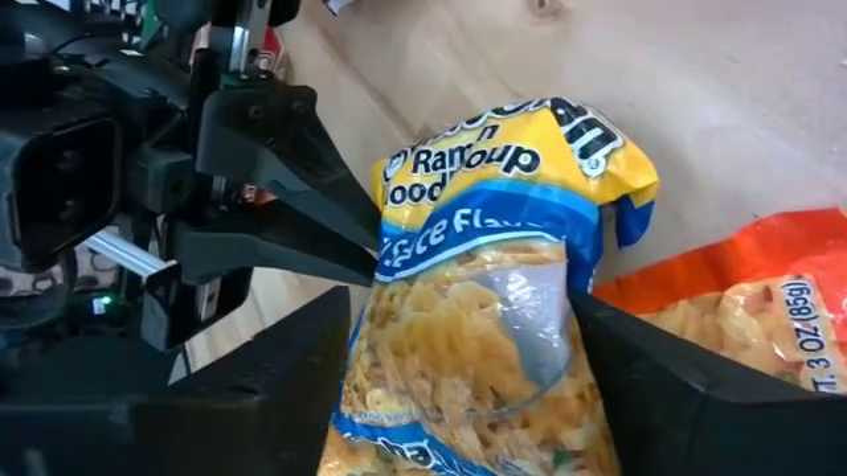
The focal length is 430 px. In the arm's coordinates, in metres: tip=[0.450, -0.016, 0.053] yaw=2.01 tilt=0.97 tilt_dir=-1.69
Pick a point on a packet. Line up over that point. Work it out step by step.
Packet: at (471, 397)
Spot straight below the gripper: (464, 312)
Gap right in the image ≈ 0.010 m
Gap up in the image ≈ -0.018 m
Image right, in the arm's axes = (cos(yaw), sin(yaw)) = (cos(2.01), sin(2.01)) = (-0.425, 0.905)
Image up, in the arm's axes = (-sin(yaw), cos(yaw)) = (-0.905, -0.425)
Move = gap right · image right + gap up · image up = 0.010 · (-0.425, 0.905) + (-0.018) · (-0.905, -0.425) = (0.012, 0.017) m
Target = tip + move = (0.450, -0.016) + (0.012, 0.017) = (0.462, 0.001) m
Distance to move = √(0.012² + 0.017²) = 0.021 m
Lined up already (within 0.02 m)? 0.021 ≥ 0.02, so no
